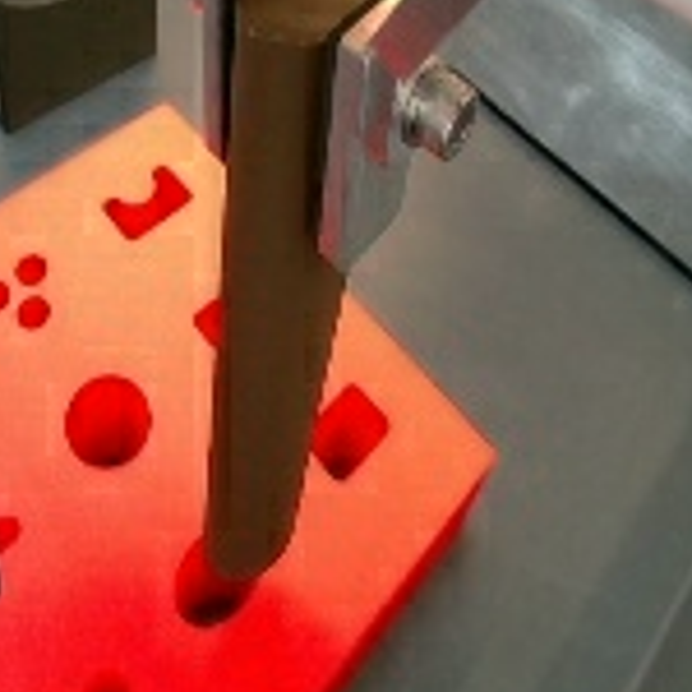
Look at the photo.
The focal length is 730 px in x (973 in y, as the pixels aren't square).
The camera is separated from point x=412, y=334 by 42 cm.
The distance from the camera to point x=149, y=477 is 28 cm.
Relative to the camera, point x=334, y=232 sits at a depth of 13 cm.
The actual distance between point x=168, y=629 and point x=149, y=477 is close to 5 cm.
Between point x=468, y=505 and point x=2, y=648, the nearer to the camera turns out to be point x=2, y=648.
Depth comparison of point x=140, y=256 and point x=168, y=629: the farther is point x=140, y=256.
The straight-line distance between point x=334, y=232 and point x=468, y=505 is 22 cm.
